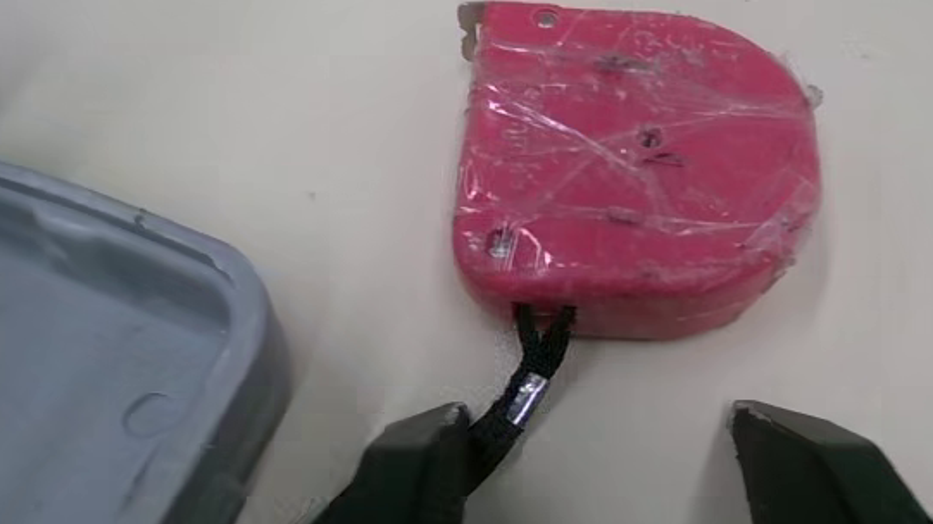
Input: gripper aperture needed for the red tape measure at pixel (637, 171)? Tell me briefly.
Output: Best guess: 5.6 cm.
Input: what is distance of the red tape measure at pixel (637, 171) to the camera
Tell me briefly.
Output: I'd estimate 10.4 cm.
